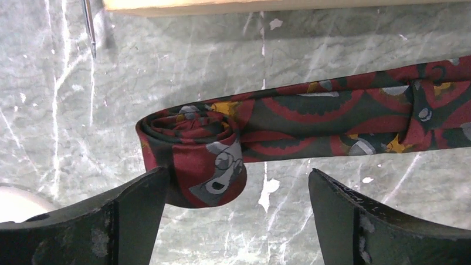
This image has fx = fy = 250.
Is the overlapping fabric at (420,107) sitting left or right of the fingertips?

right

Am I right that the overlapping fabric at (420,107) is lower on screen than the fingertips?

no

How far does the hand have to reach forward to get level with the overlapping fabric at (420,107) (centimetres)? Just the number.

4.3

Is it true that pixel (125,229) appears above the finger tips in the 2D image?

no

